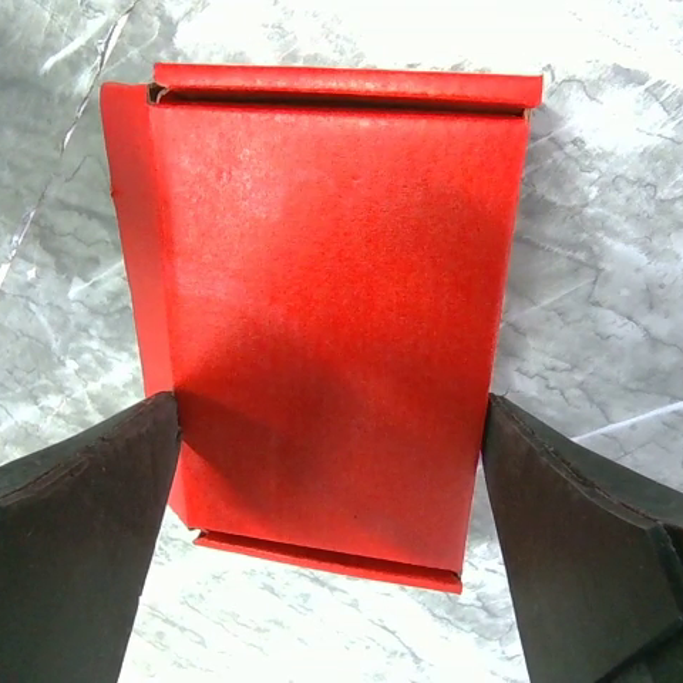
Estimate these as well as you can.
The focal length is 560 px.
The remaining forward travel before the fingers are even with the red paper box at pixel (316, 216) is 0.6 inches.
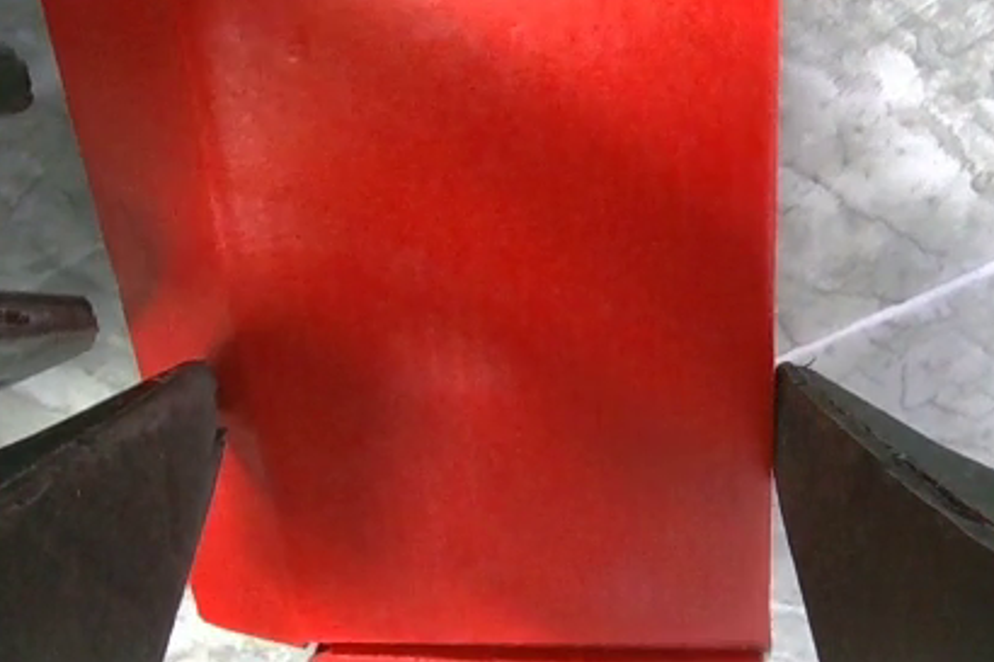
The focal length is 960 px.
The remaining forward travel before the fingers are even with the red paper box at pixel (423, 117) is 0.7 inches.
